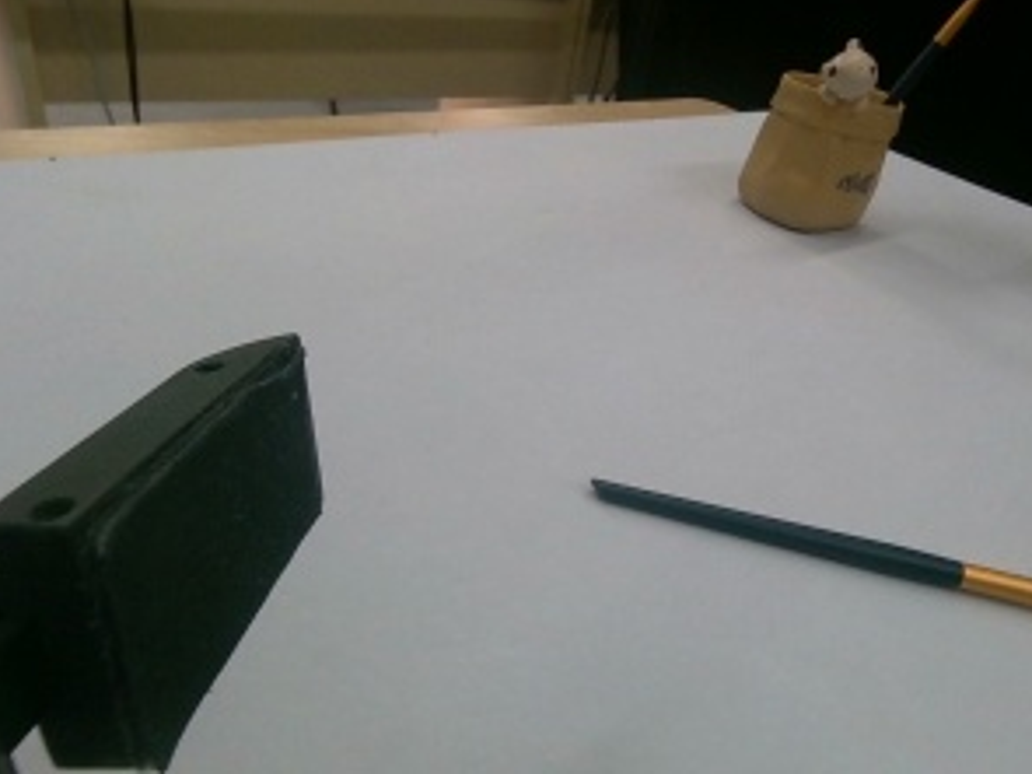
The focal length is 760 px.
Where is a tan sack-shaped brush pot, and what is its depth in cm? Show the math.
Location: (809, 173)
Endpoints: (792, 225), (836, 102)
Size in the image = sqrt((836 - 792)^2 + (225 - 102)^2) = 131 px
True size ≈ 7.0 cm
Depth = focal length * true size / size in the image = 760 * 7.0 / 131 = 40.6 cm
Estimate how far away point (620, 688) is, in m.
0.172
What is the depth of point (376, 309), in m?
0.286
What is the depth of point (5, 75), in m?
1.380
